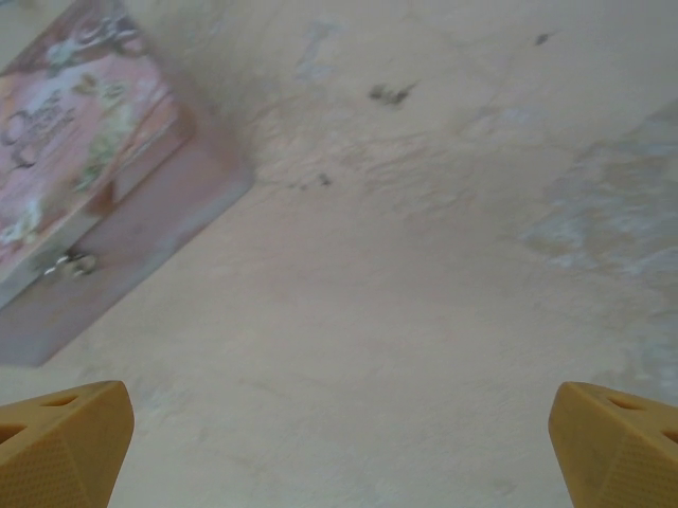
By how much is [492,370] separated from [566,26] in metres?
0.217

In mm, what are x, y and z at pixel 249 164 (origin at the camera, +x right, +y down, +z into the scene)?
(-69, -66, 310)

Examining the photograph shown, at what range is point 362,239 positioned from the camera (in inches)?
10.32

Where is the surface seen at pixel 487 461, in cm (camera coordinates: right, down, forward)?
(7.3, 10.4, 20.4)

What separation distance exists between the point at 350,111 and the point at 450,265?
0.134 m

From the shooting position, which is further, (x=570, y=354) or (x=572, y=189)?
(x=572, y=189)

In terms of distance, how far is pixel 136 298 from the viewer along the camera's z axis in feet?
1.026

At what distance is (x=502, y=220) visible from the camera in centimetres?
23.6

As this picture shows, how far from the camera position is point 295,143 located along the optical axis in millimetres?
303

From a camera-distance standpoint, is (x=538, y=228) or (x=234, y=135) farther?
(x=234, y=135)

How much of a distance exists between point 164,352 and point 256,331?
0.074m

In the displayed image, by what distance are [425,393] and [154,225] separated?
0.667ft

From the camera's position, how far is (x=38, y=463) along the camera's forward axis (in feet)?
0.224

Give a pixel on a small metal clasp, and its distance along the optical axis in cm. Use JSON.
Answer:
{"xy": [66, 265], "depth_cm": 25.6}

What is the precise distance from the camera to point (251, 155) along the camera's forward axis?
12.37 inches

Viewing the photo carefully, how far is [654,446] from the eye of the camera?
6.5cm

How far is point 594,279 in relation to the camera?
211mm

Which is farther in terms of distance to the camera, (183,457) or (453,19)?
(453,19)
